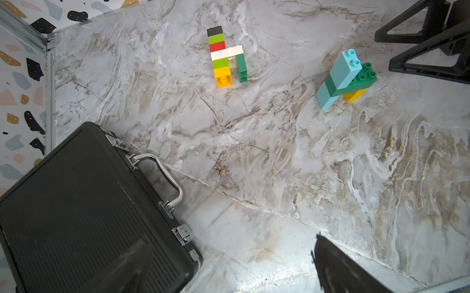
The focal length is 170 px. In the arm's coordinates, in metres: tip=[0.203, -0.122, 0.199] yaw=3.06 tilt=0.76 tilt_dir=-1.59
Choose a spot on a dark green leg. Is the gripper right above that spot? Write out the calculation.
Dark green leg: at (241, 67)
Spot straight below the gripper: (239, 218)
Error right in the image ~ 0.009 m
Error up in the image ~ 0.258 m
Image right, in the arm's axes = (cos(yaw), sin(yaw)) = (cos(3.06), sin(3.06)) = (-0.997, 0.082)
Image up, in the arm's axes = (-sin(yaw), cos(yaw)) = (-0.082, -0.997)
Move = error right * image right + error up * image up = 0.009 * (-0.997, 0.082) + 0.258 * (-0.082, -0.997) = (-0.030, -0.256) m
Goal = tip + move = (0.203, -0.122) + (-0.030, -0.256) = (0.173, -0.378) m
Length of the move = sqrt((-0.030)**2 + (-0.256)**2) = 0.258 m
Lined up (within 0.02 m)? 0.258 >= 0.02, so no
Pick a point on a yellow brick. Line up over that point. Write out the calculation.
Yellow brick: at (355, 96)
Spot straight below the gripper: (239, 218)
Error right in the image ~ 0.208 m
Error up in the image ~ 0.193 m
Image right, in the arm's axes = (cos(yaw), sin(yaw)) = (cos(3.06), sin(3.06)) = (-0.997, 0.082)
Image up, in the arm's axes = (-sin(yaw), cos(yaw)) = (-0.082, -0.997)
Move = error right * image right + error up * image up = 0.208 * (-0.997, 0.082) + 0.193 * (-0.082, -0.997) = (-0.223, -0.175) m
Goal = tip + move = (0.203, -0.122) + (-0.223, -0.175) = (-0.020, -0.297) m
Length of the move = sqrt((-0.223)**2 + (-0.175)**2) = 0.283 m
Lined up already (within 0.02 m)? 0.283 >= 0.02, so no
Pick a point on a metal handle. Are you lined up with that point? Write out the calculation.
Metal handle: at (172, 181)
Spot straight below the gripper: (239, 218)
Error right in the image ~ -0.120 m
Error up in the image ~ 0.059 m
Image right, in the arm's axes = (cos(yaw), sin(yaw)) = (cos(3.06), sin(3.06)) = (-0.997, 0.082)
Image up, in the arm's axes = (-sin(yaw), cos(yaw)) = (-0.082, -0.997)
Move = error right * image right + error up * image up = -0.120 * (-0.997, 0.082) + 0.059 * (-0.082, -0.997) = (0.115, -0.069) m
Goal = tip + move = (0.203, -0.122) + (0.115, -0.069) = (0.318, -0.191) m
Length of the move = sqrt(0.115**2 + (-0.069)**2) = 0.134 m
Lined up (within 0.02 m)? 0.134 >= 0.02, so no
